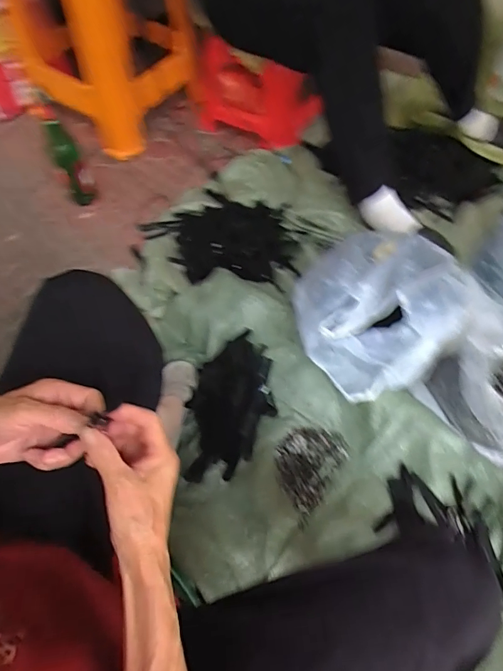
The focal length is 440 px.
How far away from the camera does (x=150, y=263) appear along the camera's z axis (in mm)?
964

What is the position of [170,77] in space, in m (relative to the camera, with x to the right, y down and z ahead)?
(-0.204, -0.655, 1.109)

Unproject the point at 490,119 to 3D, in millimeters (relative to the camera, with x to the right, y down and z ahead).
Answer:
(582, -525, 1062)

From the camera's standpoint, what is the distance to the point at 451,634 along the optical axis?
0.318m

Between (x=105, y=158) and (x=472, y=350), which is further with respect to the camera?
(x=105, y=158)

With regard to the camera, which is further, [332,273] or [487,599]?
[332,273]

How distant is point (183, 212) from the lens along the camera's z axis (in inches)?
41.60

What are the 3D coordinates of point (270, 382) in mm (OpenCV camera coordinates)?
(36, 91, 844)

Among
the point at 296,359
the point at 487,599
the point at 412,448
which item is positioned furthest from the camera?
the point at 296,359

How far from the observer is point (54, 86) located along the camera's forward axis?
1133mm

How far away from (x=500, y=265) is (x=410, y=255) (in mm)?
200

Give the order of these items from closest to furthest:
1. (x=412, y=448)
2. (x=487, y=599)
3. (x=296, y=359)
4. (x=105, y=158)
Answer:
(x=487, y=599) → (x=412, y=448) → (x=296, y=359) → (x=105, y=158)

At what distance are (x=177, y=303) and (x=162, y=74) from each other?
0.631 metres

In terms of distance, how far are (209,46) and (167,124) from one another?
23.9cm

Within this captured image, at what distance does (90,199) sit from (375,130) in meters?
0.752

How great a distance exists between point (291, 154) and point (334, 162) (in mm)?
149

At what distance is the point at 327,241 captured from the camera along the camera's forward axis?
1.031 m

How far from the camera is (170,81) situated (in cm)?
111.5

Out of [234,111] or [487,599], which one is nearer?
[487,599]

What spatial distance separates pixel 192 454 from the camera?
2.561 ft

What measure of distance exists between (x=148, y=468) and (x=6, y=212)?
0.923 metres

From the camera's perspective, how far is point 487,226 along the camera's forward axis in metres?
0.956

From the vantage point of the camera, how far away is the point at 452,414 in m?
0.758
